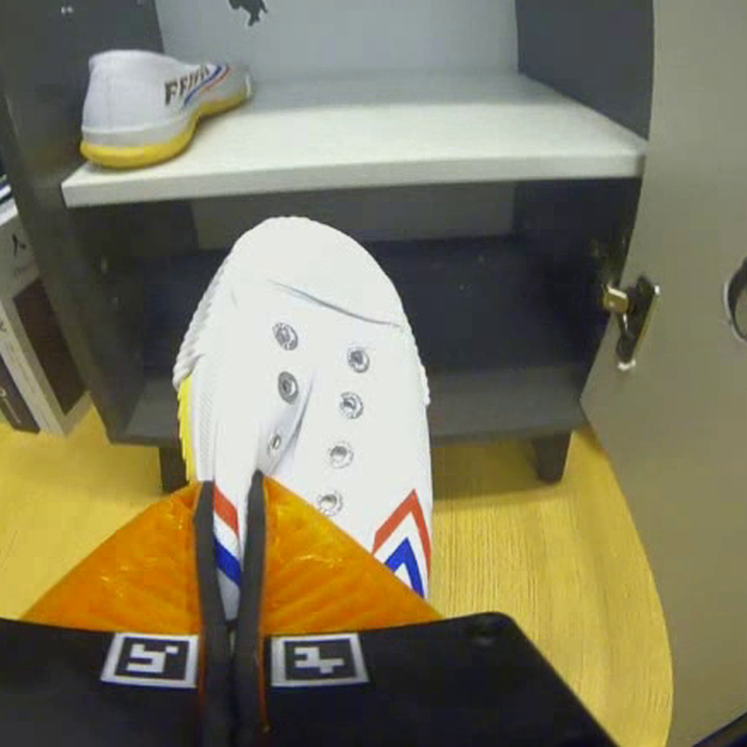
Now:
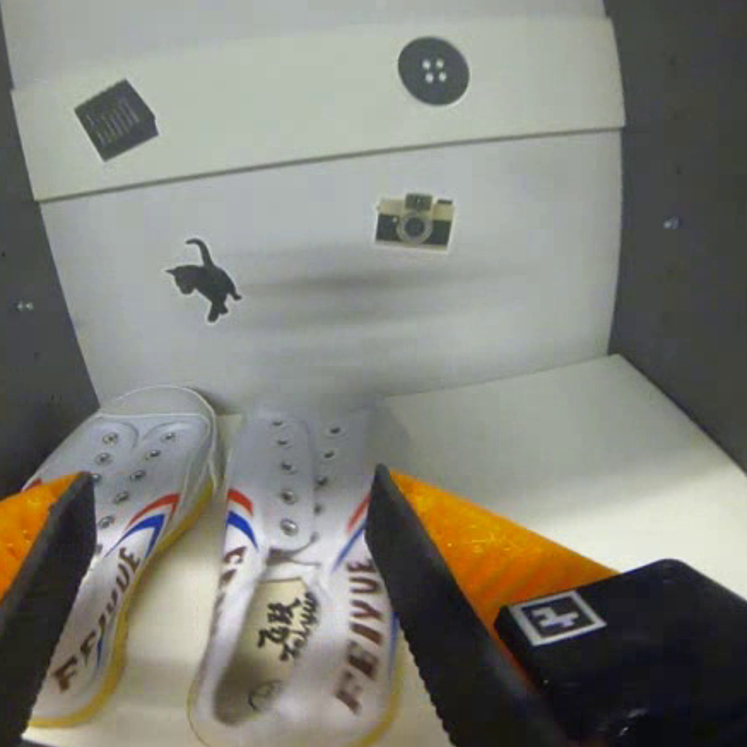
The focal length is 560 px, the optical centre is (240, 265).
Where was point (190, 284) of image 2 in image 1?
[238, 3]
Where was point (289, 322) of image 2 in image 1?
[297, 27]
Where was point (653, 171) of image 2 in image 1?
out of view
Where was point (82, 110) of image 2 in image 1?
out of view
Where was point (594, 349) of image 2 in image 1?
[502, 72]
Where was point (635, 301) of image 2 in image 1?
[521, 34]
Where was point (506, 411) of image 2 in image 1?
[431, 83]
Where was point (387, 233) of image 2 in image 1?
out of view
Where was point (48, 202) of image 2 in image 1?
out of view
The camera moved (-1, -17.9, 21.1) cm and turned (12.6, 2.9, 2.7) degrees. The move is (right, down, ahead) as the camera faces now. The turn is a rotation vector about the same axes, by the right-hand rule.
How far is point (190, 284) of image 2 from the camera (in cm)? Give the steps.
In image 1: (238, 3)
Lens distortion: too large to triangulate
Depth by eye ≈ 31.2 cm
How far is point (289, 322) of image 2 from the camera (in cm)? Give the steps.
In image 1: (297, 27)
Lens distortion: too large to triangulate
Depth by eye ≈ 31.6 cm
